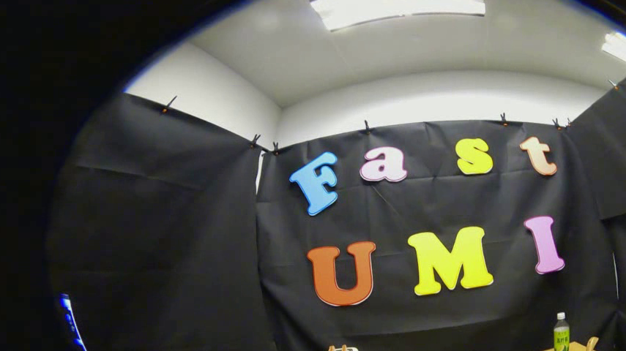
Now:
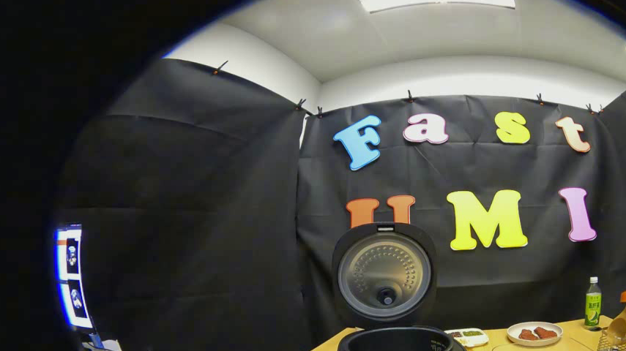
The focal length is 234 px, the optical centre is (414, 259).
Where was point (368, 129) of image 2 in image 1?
[324, 168]
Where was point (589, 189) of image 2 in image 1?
[556, 215]
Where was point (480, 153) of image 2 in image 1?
[441, 189]
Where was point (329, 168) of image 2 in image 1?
[287, 213]
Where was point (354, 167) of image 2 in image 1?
[311, 212]
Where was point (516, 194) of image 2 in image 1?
[479, 231]
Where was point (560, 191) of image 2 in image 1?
[525, 222]
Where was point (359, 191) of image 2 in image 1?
[318, 239]
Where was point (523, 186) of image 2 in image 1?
[487, 220]
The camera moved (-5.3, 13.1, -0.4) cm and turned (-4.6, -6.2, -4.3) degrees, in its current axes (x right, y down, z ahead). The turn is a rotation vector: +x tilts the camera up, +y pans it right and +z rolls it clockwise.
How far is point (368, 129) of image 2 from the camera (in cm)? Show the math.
Match in image 1: (324, 168)
Lens distortion: too large to triangulate
Depth by eye ~ 97.0 cm
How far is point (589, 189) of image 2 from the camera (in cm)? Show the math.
Match in image 1: (556, 215)
Lens distortion: too large to triangulate
Depth by eye ~ 80.7 cm
